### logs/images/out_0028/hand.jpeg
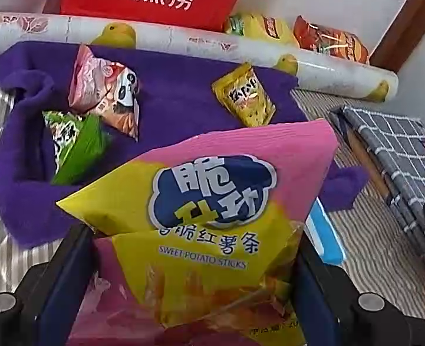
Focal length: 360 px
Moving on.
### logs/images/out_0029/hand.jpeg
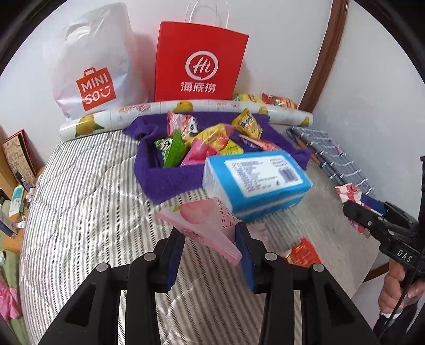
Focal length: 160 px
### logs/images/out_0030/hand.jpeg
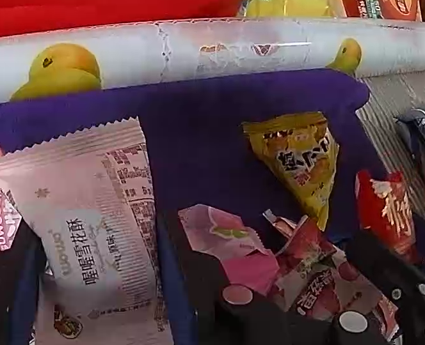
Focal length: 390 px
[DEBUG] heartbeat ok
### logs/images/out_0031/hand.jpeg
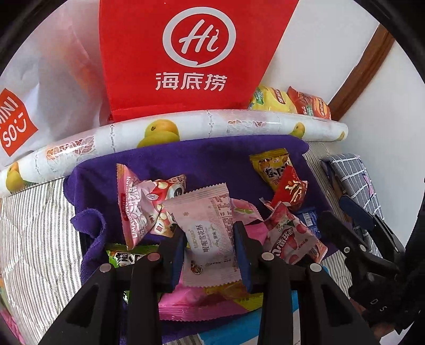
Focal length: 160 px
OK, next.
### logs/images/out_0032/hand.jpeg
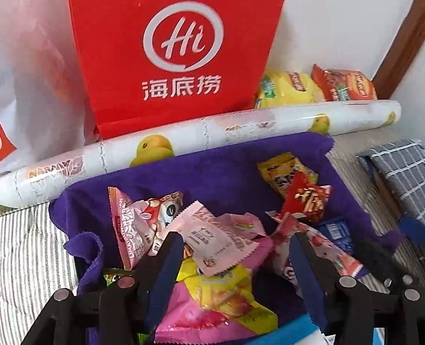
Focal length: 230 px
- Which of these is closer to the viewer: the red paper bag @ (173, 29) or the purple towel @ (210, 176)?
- the red paper bag
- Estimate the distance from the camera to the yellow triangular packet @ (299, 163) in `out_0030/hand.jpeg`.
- approximately 25.1 centimetres
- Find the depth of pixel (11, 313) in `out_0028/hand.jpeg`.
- approximately 6.9 centimetres
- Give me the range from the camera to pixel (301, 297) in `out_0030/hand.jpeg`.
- approximately 21.4 centimetres
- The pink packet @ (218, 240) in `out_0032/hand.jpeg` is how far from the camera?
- approximately 18.2 centimetres
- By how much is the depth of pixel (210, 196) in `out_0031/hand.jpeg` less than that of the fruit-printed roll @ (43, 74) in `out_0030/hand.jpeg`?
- 7.0 centimetres
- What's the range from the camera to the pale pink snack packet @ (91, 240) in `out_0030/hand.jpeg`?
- approximately 10.5 centimetres
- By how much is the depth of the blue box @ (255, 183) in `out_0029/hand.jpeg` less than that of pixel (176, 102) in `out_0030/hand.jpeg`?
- 4.8 centimetres
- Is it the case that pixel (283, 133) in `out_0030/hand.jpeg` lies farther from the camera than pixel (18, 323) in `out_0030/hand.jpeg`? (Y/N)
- Y
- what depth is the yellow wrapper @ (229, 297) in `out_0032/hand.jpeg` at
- approximately 15.2 centimetres
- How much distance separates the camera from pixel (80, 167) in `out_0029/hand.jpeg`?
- approximately 24.9 centimetres
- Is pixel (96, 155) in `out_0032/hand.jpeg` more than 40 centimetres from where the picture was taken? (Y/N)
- N
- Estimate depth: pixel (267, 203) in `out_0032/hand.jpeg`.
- approximately 27.7 centimetres
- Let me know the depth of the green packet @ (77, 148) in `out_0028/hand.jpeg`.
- approximately 25.7 centimetres
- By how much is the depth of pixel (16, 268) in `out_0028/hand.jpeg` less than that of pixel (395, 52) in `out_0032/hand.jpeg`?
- 18.9 centimetres
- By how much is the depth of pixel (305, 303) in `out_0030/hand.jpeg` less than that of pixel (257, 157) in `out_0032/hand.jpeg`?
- 8.5 centimetres
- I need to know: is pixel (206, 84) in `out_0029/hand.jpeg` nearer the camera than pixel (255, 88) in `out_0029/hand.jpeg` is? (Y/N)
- Y
